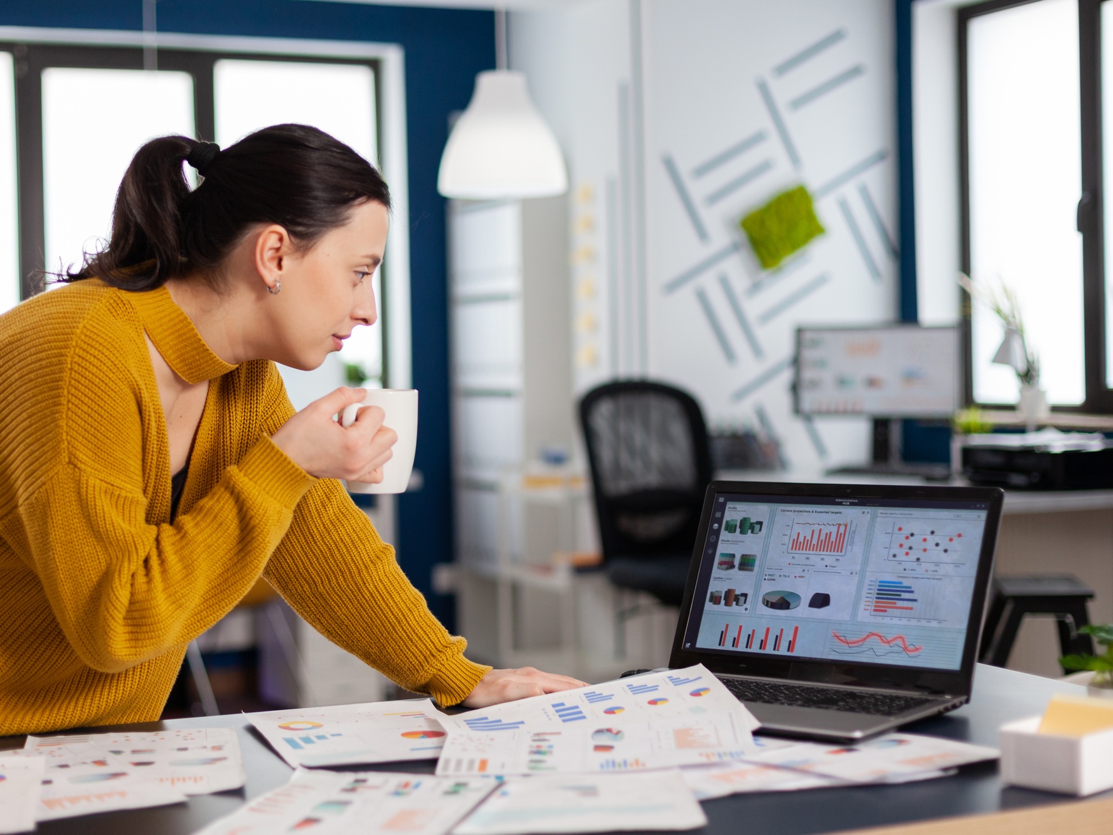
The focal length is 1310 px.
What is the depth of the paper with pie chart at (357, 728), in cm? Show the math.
Edges: (258, 730), (446, 716)
Actual size ≈ 17.4 cm
Apparent size = √((446 - 258)² + (730 - 716)²) = 189 px
Depth = focal length × actual size / apparent size = 1310 × 17.4 / 189 = 120.6 cm
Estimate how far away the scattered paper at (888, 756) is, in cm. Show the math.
Edges: (751, 762), (999, 754)
Actual size ≈ 20.5 cm
Apparent size = √((999 - 751)² + (762 - 754)²) = 248 px
Depth = focal length × actual size / apparent size = 1310 × 20.5 / 248 = 108.3 cm
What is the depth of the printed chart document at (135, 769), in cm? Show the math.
Edges: (42, 777), (240, 750)
Actual size ≈ 16.8 cm
Apparent size = √((240 - 42)² + (777 - 750)²) = 200 px
Depth = focal length × actual size / apparent size = 1310 × 16.8 / 200 = 110.0 cm
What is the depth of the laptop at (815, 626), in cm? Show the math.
Edges: (680, 607), (984, 607)
Actual size ≈ 30.3 cm
Apparent size = 984 - 680 = 304 px
Depth = focal length × actual size / apparent size = 1310 × 30.3 / 304 = 130.6 cm
